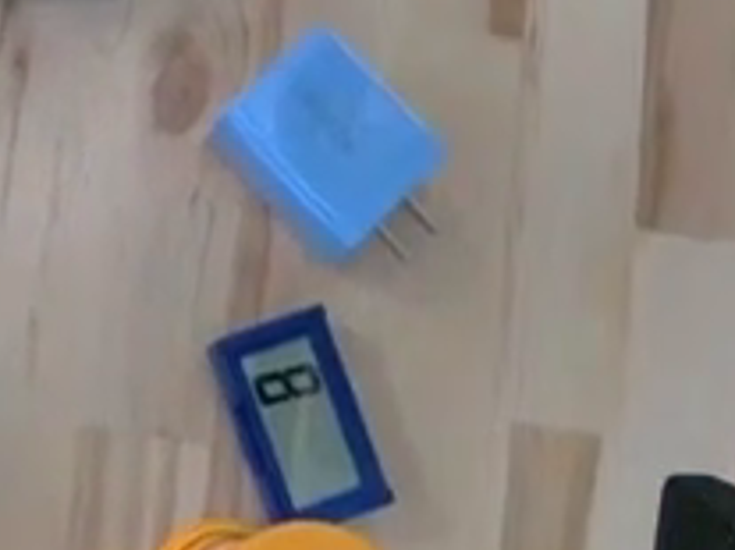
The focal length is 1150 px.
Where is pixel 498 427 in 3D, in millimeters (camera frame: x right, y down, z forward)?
(40, 48, 367)

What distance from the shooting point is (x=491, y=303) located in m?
0.38

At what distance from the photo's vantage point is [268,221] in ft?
1.17

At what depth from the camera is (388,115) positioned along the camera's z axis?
0.35 m

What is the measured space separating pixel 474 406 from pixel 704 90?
5.50 inches

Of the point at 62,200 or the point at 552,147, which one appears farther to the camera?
the point at 552,147

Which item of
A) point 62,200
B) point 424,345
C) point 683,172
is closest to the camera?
point 62,200

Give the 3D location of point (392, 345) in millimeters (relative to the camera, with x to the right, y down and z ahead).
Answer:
(7, 22, 362)

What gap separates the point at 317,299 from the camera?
1.170 feet

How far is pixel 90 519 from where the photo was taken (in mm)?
323

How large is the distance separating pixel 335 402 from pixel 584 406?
3.39 inches

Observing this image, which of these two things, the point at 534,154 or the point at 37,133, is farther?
the point at 534,154

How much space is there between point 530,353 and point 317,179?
0.09 metres

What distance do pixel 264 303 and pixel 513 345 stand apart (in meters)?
0.08

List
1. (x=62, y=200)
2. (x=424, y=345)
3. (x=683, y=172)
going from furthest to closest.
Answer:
(x=683, y=172)
(x=424, y=345)
(x=62, y=200)

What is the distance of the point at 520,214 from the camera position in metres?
0.38

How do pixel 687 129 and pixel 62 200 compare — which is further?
pixel 687 129

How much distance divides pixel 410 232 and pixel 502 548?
0.10m

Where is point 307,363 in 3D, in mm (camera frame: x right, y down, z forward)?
(-19, 26, 341)

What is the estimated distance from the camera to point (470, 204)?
37.9 centimetres

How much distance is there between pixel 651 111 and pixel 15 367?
0.745ft

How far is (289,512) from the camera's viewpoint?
1.085ft

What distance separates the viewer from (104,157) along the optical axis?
0.34 meters
